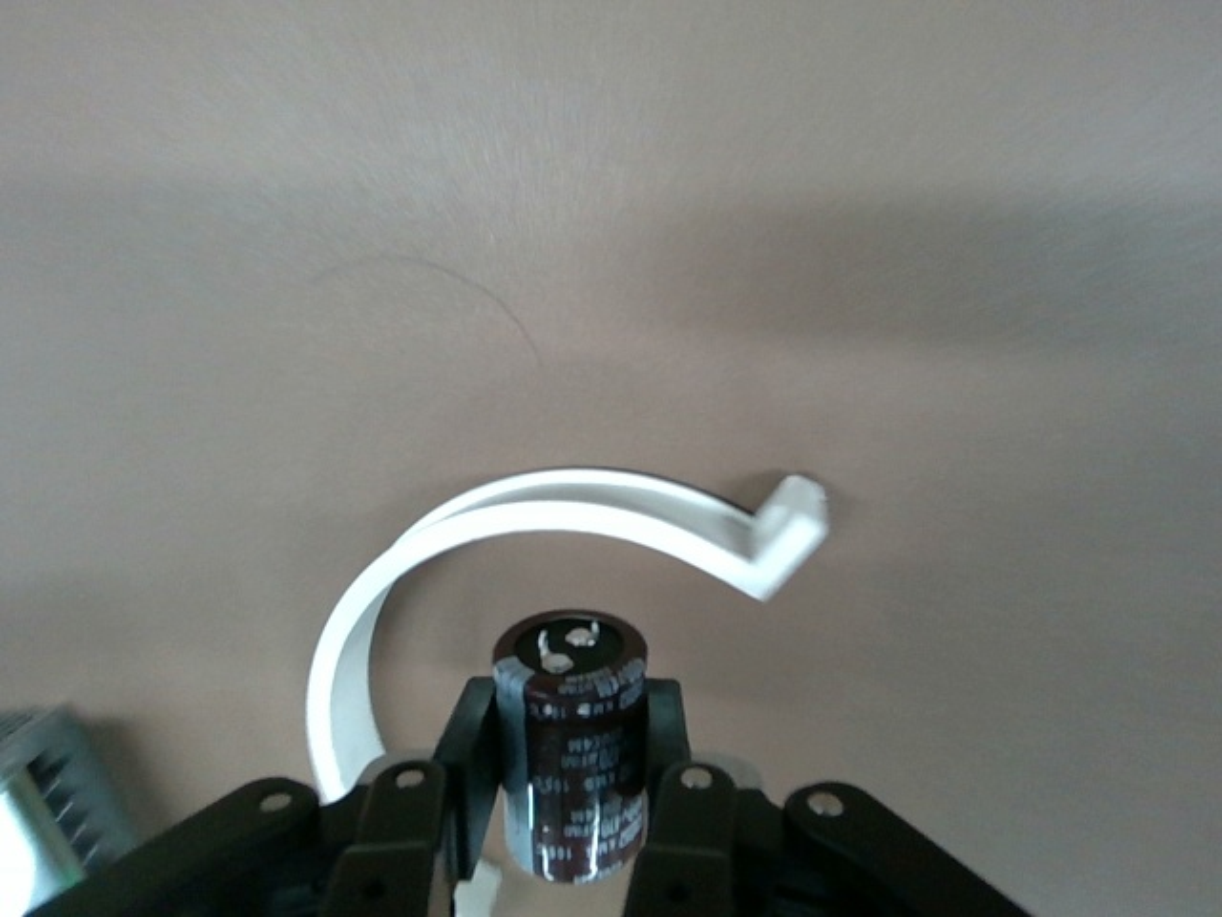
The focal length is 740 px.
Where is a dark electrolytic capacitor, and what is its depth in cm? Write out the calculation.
Location: (569, 736)
Opposite edges: (570, 610), (570, 881)
Size in pixels = 881 - 610 = 271 px
Physical size ≈ 5.1 cm
Depth = focal length · physical size / size in pixels = 740 · 5.1 / 271 = 13.9 cm
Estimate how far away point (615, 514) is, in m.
0.18
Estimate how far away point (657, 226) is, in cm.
17.8
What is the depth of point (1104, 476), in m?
0.18
